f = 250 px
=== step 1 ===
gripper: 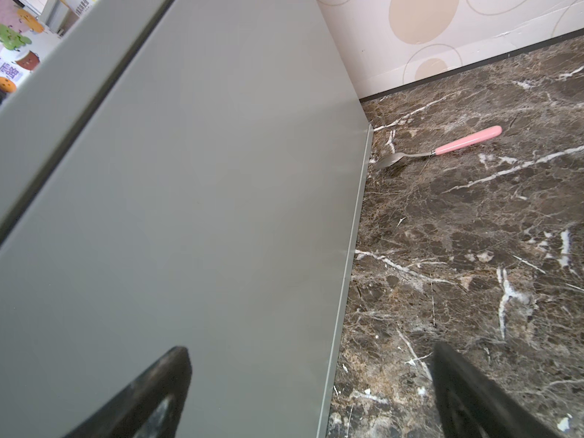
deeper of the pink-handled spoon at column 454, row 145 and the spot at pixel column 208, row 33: pink-handled spoon at column 454, row 145
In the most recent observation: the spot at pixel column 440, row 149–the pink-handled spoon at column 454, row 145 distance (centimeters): 1.9
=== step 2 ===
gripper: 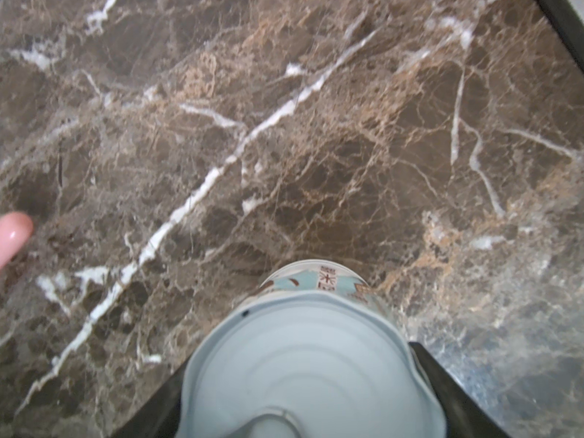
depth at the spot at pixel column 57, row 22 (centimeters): 15.6
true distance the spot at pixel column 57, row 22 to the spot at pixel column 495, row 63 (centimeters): 24.7
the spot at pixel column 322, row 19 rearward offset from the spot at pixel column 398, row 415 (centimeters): 6.6
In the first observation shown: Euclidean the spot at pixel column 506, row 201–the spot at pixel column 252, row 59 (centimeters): 32.9
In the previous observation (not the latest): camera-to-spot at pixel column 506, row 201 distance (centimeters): 28.9
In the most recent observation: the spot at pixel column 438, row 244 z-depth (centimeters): 12.1
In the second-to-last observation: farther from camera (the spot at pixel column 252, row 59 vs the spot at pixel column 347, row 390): spot at pixel column 347, row 390
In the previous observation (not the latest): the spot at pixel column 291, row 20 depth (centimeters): 26.5
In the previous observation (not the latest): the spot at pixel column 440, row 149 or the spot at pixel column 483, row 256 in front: spot at pixel column 483, row 256
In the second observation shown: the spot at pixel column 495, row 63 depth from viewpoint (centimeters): 11.8
